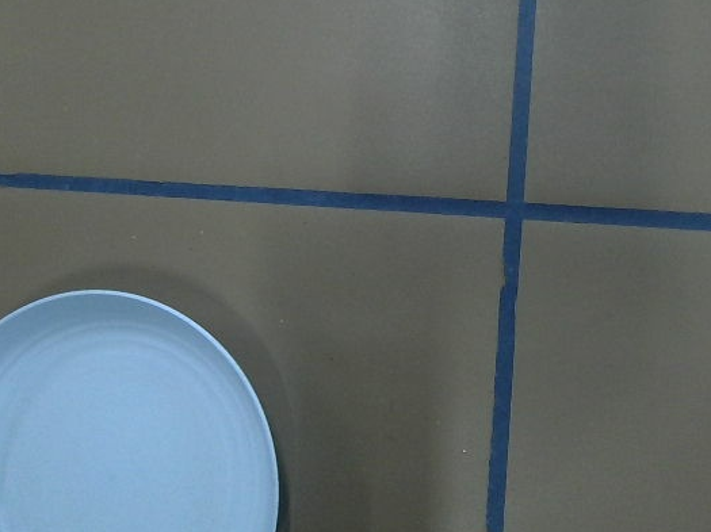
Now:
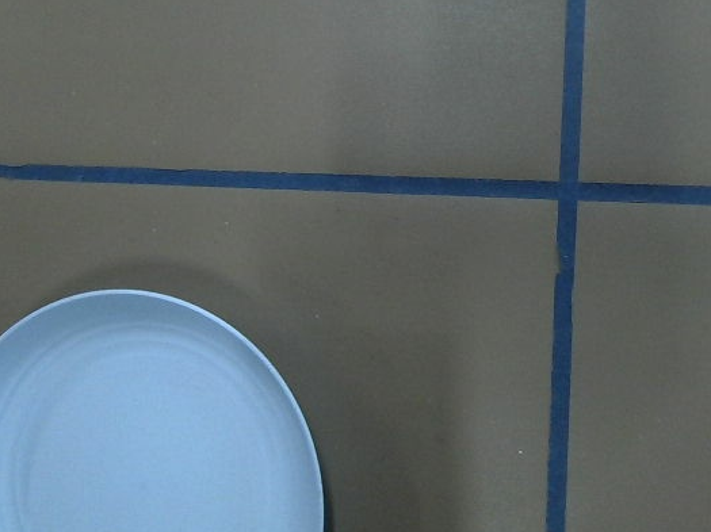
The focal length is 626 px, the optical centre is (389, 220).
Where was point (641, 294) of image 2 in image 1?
[578, 307]
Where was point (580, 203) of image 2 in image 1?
[525, 222]
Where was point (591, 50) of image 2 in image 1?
[538, 84]
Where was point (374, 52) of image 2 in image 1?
[342, 79]
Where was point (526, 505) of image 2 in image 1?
[468, 501]
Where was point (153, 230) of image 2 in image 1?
[133, 237]
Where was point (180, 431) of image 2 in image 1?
[150, 425]
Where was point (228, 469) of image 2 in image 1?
[193, 461]
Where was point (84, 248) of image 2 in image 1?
[68, 252]
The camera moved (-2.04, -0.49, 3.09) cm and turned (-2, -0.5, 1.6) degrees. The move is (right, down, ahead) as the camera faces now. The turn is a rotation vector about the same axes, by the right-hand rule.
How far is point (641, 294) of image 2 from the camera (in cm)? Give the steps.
Same point in image 1: (578, 307)
Lens distortion: small
Corrected for the turn = (578, 307) rotated by (2, 0.5, -1.6) degrees = (585, 280)
Shift in x = 585 - 641 = -56 px
Pixels from centre = 585 - 389 = 196 px
Depth = (focal length * move right - pixels from centre * move ahead) / shift = (626 * (-2.04) - 196 * 3.09) / (-56) = (-1277.04 - 605.64) / (-56) = -1882.68 / (-56) = 33.6 cm
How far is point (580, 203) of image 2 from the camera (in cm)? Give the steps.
Same point in image 1: (525, 222)
Lens distortion: small
Corrected for the turn = (525, 222) rotated by (2, 0.5, -1.6) degrees = (531, 196)
Shift in x = 531 - 580 = -49 px
Pixels from centre = 531 - 389 = 142 px
Depth = (focal length * move right - pixels from centre * move ahead) / shift = (626 * (-2.04) - 142 * 3.09) / (-49) = (-1277.04 - 438.78) / (-49) = -1715.82 / (-49) = 35.0 cm
